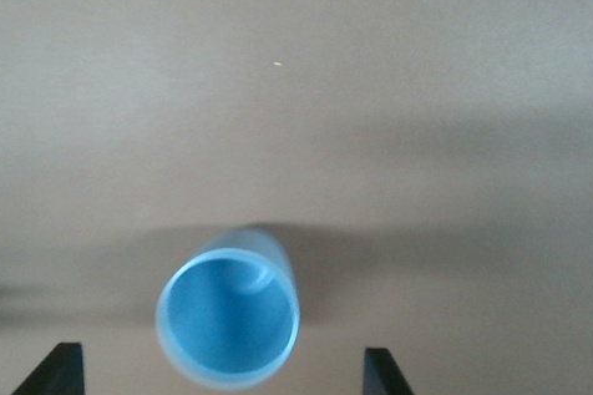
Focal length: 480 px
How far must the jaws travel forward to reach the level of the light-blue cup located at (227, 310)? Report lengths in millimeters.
180 mm
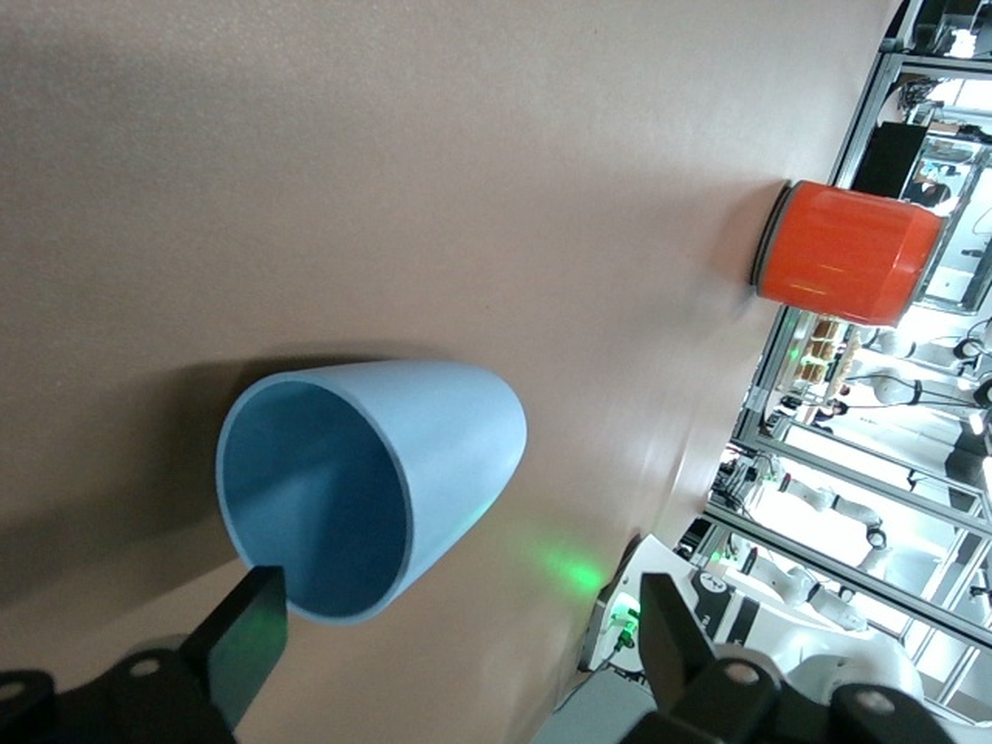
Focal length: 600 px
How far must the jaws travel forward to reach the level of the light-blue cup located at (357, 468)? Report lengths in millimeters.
75 mm
